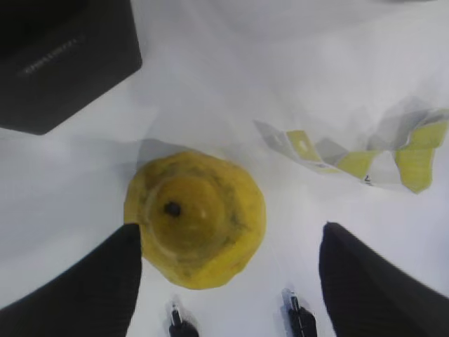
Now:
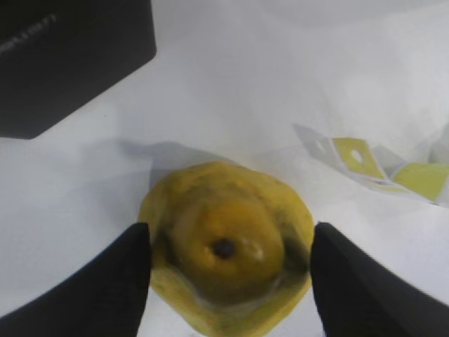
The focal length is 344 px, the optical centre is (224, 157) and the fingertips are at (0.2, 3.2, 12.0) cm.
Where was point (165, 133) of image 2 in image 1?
[147, 130]
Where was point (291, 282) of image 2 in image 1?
[235, 240]
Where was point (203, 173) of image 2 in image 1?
[173, 160]
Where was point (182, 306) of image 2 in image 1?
[157, 259]
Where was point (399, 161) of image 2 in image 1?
[342, 151]
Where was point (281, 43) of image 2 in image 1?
[242, 54]
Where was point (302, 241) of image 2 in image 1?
[247, 211]
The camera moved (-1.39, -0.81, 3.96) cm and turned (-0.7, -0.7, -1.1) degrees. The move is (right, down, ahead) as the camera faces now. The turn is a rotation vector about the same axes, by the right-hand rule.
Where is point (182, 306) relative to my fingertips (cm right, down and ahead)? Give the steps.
In image 1: (157, 259)
Lens distortion: small
With the camera's turn undone = (157, 259) rotated by (0.7, 0.7, 1.1) degrees = (160, 253)
Shift in y = 253 − 306 = -53 px
Pixels from centre = 253 − 157 = 96 px
Depth = (focal length × move down − pixels from centre × move ahead) / shift = (344 × (-0.81) − 96 × 3.96) / (-53) = (-278.64 − 380.16) / (-53) = -658.8 / (-53) = 12.4 cm
Right of the camera = (x − centre x) × depth / focal length = (182 − 224) × 12.4 / 344 = -1.5 cm
Down from the camera = (y − centre y) × depth / focal length = (306 − 157) × 12.4 / 344 = 5.4 cm
From the fingertips = (right, down, depth) − fingertips = (-1.5, 5.4, 12.4) − (0.2, 3.2, 12.0) = (-1.7, 2.2, 0.4) cm
Between the fingers? no
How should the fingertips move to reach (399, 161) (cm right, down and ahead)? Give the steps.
In image 1: (342, 151)
Lens distortion: small
With the camera's turn undone = (342, 151) rotated by (0.7, 0.7, 1.1) degrees = (347, 149)
Shift in x = 347 − 399 = -52 px
Pixels from centre = 347 − 224 = 123 px
Depth = (focal length × move right − pixels from centre × move ahead) / shift = (344 × (-1.39) − 123 × 3.96) / (-52) = (-478.16 − 487.08) / (-52) = -965.24 / (-52) = 18.6 cm
Right of the camera ≈ 9.3 cm
Down from the camera ≈ 0.3 cm
From the fingertips = (right, down, depth) − fingertips = (9.3, 0.3, 18.6) − (0.2, 3.2, 12.0) = (9.1, -2.9, 6.6) cm
Between the fingers? no
